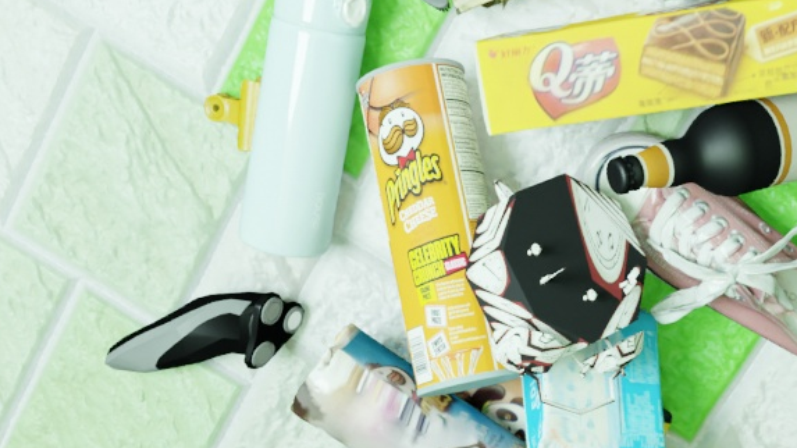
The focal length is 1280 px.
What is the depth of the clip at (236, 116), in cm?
92.4
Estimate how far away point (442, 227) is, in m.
0.821
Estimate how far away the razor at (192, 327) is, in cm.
95.2
